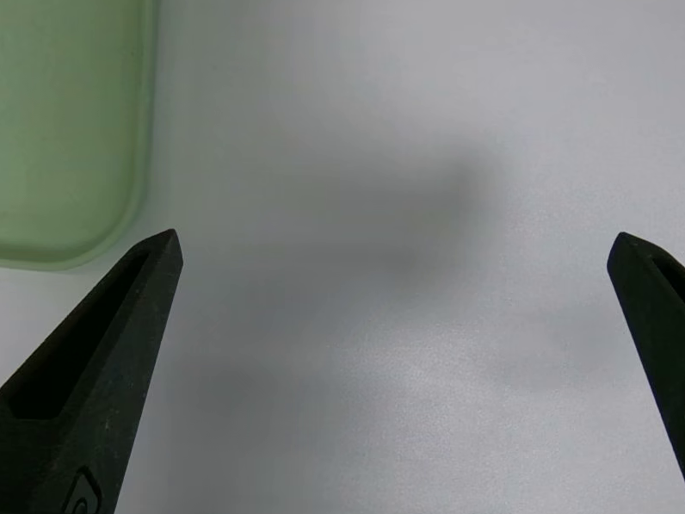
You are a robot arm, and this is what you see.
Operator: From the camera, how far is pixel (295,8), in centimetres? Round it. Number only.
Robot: 20
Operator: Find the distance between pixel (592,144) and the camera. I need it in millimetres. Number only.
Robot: 201
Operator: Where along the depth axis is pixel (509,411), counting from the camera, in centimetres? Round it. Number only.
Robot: 21
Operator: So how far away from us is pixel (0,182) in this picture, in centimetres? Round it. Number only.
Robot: 20
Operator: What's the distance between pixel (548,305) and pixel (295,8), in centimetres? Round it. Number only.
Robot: 14
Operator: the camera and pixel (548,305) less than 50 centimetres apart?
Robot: yes
